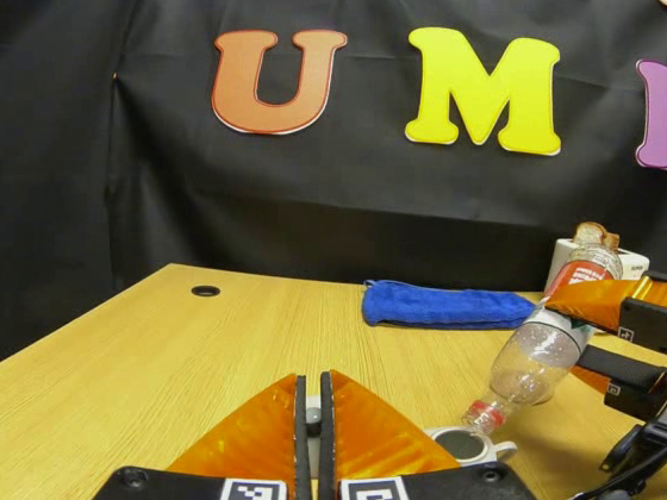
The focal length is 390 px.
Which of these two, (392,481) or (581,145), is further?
(581,145)

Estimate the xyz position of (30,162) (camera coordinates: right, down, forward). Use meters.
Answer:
(-0.651, -0.200, 0.605)

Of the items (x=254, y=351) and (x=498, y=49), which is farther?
(x=498, y=49)

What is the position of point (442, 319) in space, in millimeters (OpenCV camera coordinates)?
(180, 132, 602)

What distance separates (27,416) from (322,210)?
669mm

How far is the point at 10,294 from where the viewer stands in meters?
0.609

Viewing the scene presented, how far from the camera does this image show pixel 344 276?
0.824m

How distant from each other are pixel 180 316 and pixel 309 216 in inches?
14.33

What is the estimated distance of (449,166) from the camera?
744 mm

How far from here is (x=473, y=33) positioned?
68.7 cm

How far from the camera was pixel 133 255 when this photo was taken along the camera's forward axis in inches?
34.60

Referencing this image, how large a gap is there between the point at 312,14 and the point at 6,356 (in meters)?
1.182

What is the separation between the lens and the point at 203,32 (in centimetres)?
76.5

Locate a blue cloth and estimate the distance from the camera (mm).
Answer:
(443, 304), 642 mm

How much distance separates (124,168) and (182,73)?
0.305 meters

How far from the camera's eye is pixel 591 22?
617 mm

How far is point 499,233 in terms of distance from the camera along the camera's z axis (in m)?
0.746

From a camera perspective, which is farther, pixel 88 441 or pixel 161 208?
pixel 161 208
